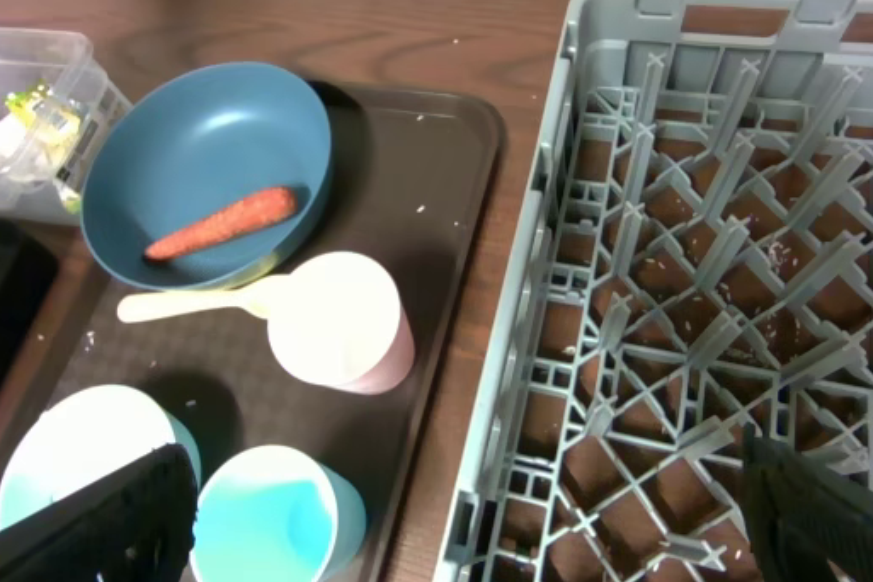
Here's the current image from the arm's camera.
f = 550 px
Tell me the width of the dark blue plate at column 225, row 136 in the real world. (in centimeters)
Roughly 18 centimeters.
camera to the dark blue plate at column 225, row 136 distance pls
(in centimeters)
Roughly 47 centimeters.
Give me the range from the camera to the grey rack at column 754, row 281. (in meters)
Roughly 0.35 meters.
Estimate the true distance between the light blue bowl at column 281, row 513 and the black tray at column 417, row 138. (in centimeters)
Roughly 29 centimeters.
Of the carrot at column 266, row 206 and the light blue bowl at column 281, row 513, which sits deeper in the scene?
The carrot.
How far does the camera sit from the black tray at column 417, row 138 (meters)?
Roughly 0.45 meters.
